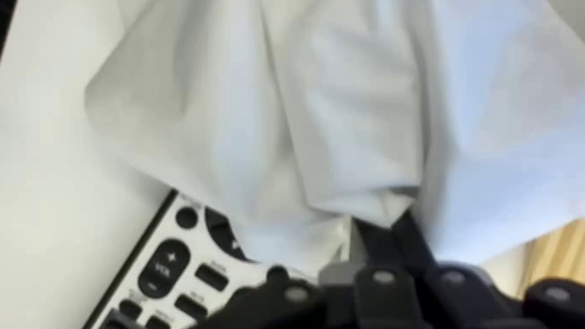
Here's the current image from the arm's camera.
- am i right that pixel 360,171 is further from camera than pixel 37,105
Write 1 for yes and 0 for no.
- 0
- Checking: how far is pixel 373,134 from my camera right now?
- It's 15.7 cm away.
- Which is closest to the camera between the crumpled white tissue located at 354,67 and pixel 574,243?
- The crumpled white tissue located at 354,67 is the nearer one.
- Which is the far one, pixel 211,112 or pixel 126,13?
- Looks like pixel 126,13.
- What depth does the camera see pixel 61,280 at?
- 21.4 cm or so.
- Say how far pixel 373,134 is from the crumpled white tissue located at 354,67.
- They're about 1.7 cm apart.
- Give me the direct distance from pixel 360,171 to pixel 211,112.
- Approximately 4.0 cm.
